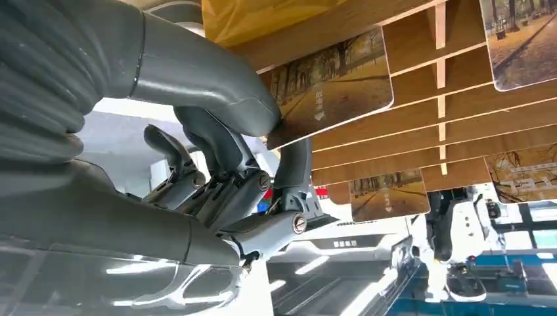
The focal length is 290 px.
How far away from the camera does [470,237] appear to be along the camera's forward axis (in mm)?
1821

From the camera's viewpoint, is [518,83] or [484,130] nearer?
[518,83]

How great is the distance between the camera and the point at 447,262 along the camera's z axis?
1.863 m

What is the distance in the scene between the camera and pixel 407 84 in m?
0.152

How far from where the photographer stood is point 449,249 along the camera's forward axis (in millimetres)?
1815

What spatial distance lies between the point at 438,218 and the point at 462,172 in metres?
1.945

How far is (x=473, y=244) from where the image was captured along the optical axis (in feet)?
5.959

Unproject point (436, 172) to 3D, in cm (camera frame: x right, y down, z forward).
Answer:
(12.3, 0.9, 22.2)

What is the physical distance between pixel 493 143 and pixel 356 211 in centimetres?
10.1

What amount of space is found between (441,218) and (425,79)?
204.2 cm

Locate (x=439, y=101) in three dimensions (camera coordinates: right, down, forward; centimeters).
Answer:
(8.6, -3.2, 15.2)

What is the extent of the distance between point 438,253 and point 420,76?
81.31 inches

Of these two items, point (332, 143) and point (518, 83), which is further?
point (332, 143)

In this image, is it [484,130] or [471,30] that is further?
[484,130]

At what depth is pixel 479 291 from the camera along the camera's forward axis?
1.884 metres

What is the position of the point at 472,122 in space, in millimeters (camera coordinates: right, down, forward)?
(118, -23, 173)

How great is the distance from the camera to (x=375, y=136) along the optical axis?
0.573ft

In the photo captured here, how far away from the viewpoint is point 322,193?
6.668 feet

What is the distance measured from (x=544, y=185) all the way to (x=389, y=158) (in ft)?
0.293

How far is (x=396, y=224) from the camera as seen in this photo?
768.4cm

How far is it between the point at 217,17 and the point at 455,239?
2114 mm
